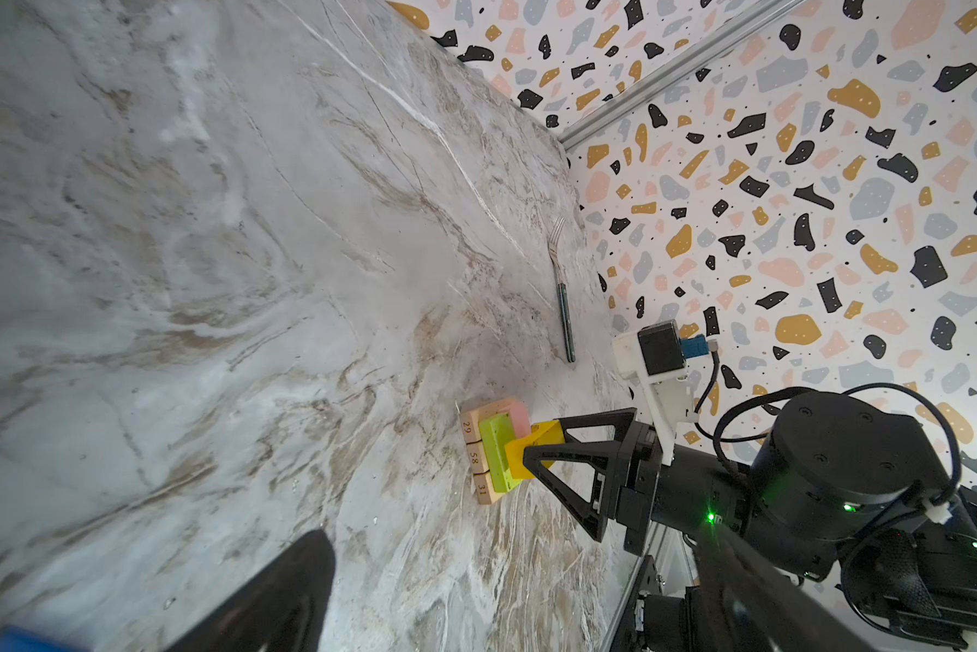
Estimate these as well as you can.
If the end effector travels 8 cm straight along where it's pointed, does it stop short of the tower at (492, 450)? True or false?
True
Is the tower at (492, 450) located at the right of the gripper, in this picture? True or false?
False
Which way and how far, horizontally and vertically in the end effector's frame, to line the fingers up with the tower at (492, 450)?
1.8 cm left; 13.8 cm down
